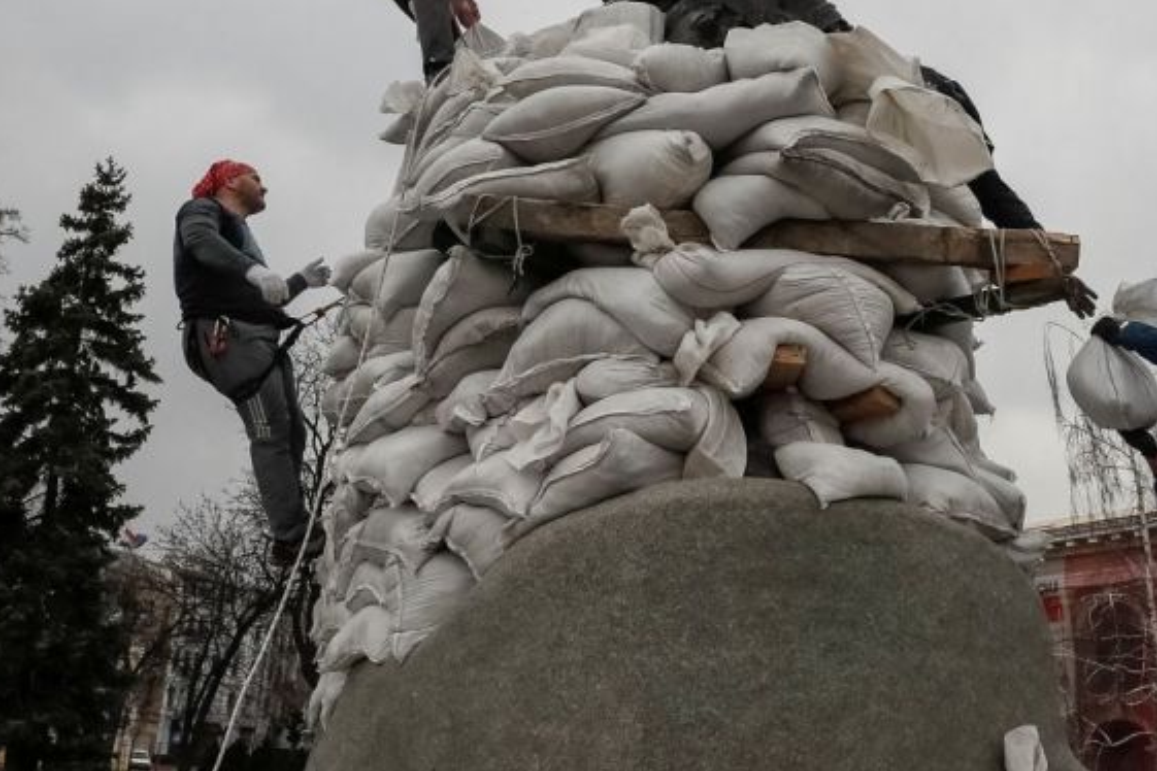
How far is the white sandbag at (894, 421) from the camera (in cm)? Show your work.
Edges: (916, 372), (870, 448)
Real size ≈ 24.5 cm
Size in the image = sqrt((916 - 870)^2 + (448 - 372)^2) = 89 px
Focal length ≈ 1230 px
Distance from the camera = focal length * real size / size in the image = 1230 * 24.5 / 89 = 338.6 cm
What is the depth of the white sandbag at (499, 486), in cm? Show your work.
Edges: (457, 475), (537, 494)
Real size ≈ 21.4 cm
Size in the image = sqrt((537 - 457)^2 + (494 - 475)^2) = 82 px
Distance from the camera = focal length * real size / size in the image = 1230 * 21.4 / 82 = 321.0 cm
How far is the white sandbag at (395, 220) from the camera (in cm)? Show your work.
Edges: (364, 226), (434, 226)
Real size ≈ 23.3 cm
Size in the image = 434 - 364 = 70 px
Distance from the camera = focal length * real size / size in the image = 1230 * 23.3 / 70 = 409.4 cm
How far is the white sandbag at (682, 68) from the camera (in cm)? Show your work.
Edges: (634, 70), (727, 65)
Real size ≈ 27.9 cm
Size in the image = sqrt((727 - 634)^2 + (70 - 65)^2) = 93 px
Distance from the camera = focal length * real size / size in the image = 1230 * 27.9 / 93 = 369.0 cm
